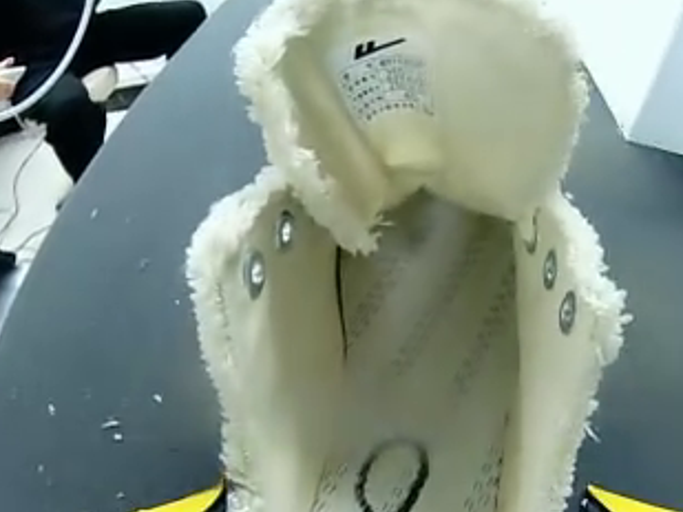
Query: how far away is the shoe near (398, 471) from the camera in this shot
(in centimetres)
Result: 14.6cm
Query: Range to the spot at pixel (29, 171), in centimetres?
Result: 161.8cm
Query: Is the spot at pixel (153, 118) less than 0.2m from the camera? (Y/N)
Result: N
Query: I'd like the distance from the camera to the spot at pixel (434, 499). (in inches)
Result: 5.4in
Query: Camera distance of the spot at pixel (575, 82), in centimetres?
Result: 8.6cm
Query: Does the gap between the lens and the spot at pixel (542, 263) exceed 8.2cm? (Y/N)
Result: Y
